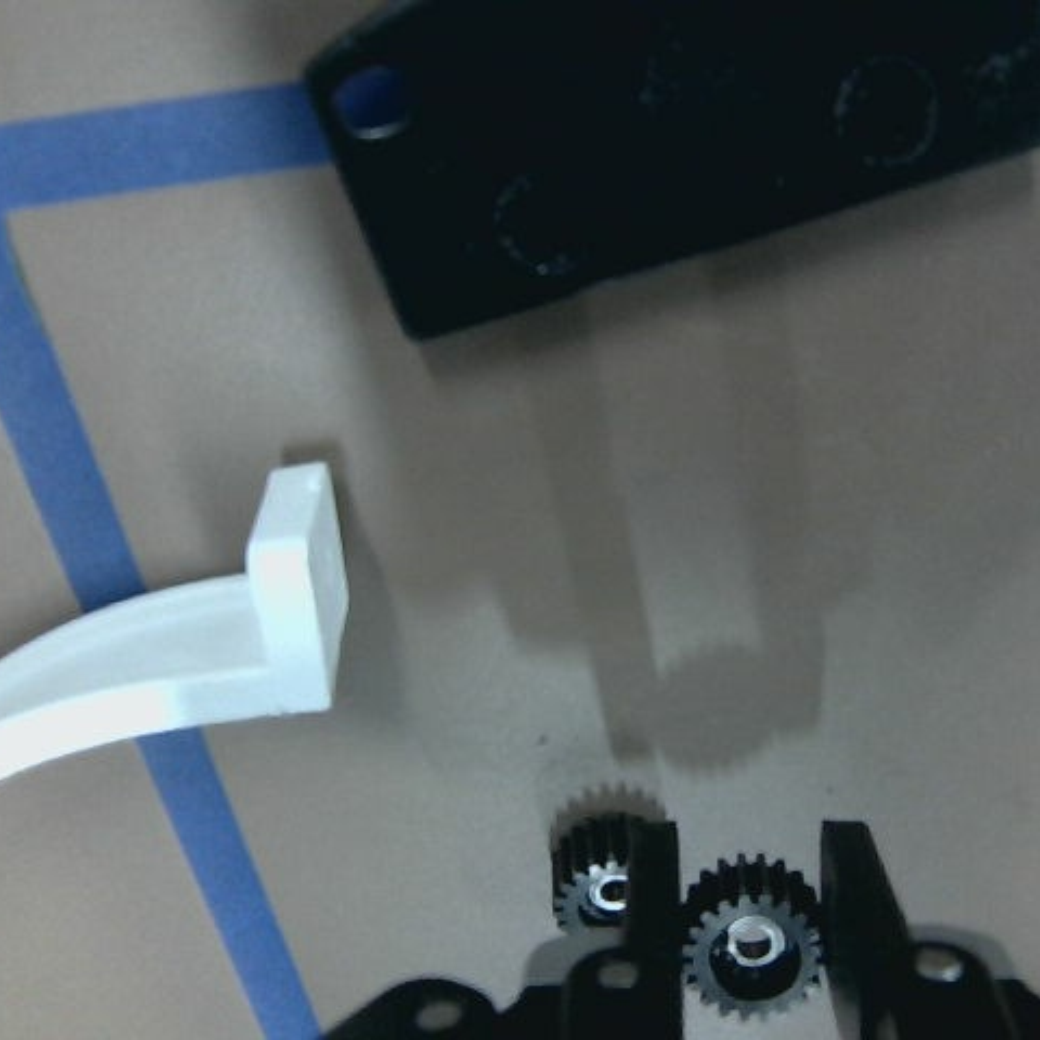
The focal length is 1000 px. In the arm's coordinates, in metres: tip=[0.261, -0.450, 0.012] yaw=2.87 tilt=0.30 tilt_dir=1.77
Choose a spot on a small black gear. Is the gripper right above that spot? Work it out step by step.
Small black gear: at (590, 854)
Spot straight below the gripper: (748, 884)
Offset right in the image ≈ -0.024 m
Offset up in the image ≈ -0.002 m
Image right, in the arm's axes = (cos(yaw), sin(yaw)) = (cos(2.87), sin(2.87)) = (-0.963, 0.268)
Image up, in the arm's axes = (-sin(yaw), cos(yaw)) = (-0.268, -0.963)
Move = offset right × image right + offset up × image up = -0.024 × (-0.963, 0.268) + (-0.002) × (-0.268, -0.963) = (0.024, -0.005) m
Goal = tip + move = (0.261, -0.450) + (0.024, -0.005) = (0.285, -0.455) m
Length of the move = √(0.024² + (-0.005)²) = 0.025 m
Lined up (within 0.02 m)? 0.025 ≥ 0.02, so no
